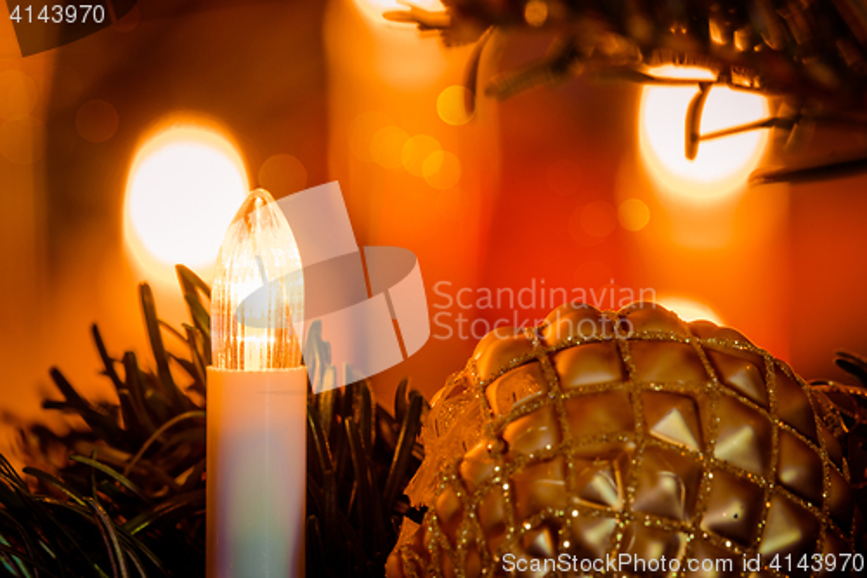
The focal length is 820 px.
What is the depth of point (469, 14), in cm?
12.4
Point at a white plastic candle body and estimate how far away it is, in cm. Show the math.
Position in the image: (257, 472)
Endpoints: (255, 577), (257, 372)
Span in the image = √((257 - 255)² + (577 - 372)²) = 205 px
Real span ≈ 3.3 cm
Depth = focal length × real span / span in the image = 820 × 3.3 / 205 = 13.2 cm
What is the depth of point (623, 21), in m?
0.12
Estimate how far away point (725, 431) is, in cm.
11.3
